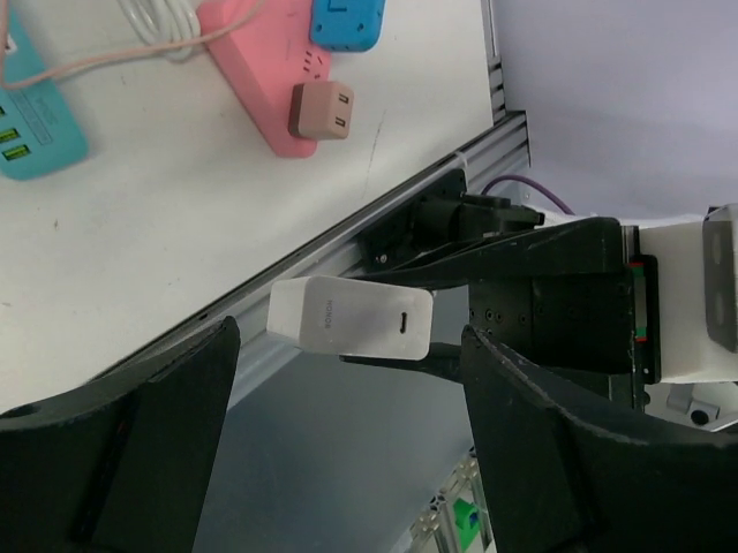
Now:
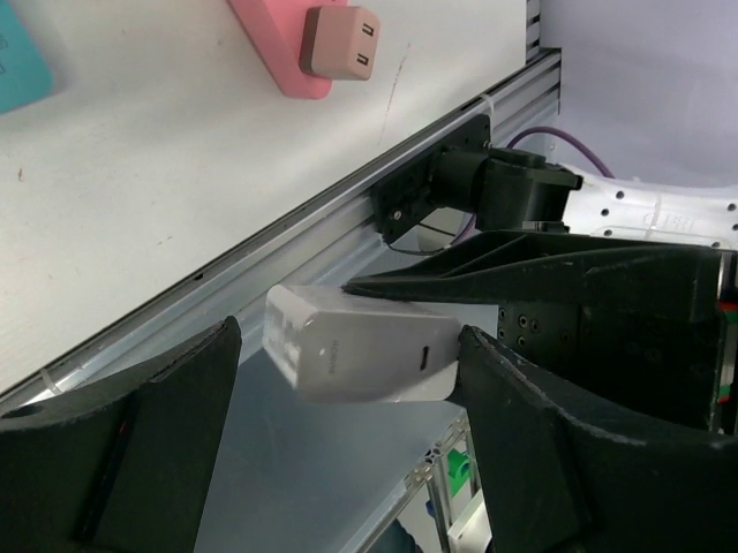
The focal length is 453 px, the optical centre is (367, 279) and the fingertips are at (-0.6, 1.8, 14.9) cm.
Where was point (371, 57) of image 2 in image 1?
[348, 120]
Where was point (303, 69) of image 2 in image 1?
[292, 133]
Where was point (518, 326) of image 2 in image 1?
[486, 320]
